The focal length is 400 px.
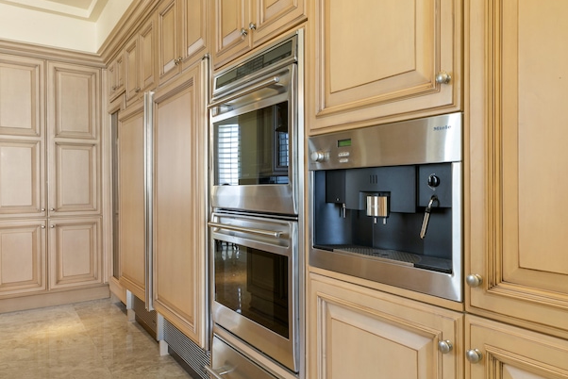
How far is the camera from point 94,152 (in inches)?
151

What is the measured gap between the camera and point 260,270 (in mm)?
1528

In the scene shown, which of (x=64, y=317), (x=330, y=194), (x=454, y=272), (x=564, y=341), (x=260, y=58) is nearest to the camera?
(x=564, y=341)

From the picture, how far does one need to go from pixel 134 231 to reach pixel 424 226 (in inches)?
97.2

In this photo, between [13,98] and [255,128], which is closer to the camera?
[255,128]

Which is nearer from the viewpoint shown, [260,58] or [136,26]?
[260,58]

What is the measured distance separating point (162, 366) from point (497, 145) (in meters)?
2.37

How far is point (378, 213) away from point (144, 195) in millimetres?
1937

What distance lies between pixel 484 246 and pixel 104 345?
2767 millimetres

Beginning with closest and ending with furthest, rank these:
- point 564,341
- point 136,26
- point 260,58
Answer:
1. point 564,341
2. point 260,58
3. point 136,26

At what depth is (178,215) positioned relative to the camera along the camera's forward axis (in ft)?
7.05

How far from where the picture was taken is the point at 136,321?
3245 millimetres

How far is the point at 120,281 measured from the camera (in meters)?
3.21

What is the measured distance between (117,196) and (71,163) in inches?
22.1

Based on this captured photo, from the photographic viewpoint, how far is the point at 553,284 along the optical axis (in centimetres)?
69

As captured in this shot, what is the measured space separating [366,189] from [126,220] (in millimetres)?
2457

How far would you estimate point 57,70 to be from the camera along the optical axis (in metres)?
3.67

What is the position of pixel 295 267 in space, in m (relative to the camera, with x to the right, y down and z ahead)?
(0.04, 0.26, 1.31)

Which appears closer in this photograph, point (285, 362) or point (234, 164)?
point (285, 362)

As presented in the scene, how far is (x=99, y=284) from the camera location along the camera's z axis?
3860 mm

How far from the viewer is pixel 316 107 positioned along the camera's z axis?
121 centimetres

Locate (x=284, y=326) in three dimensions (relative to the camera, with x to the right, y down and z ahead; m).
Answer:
(0.00, 0.48, 1.37)

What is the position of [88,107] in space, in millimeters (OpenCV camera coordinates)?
(-1877, -792, 3818)
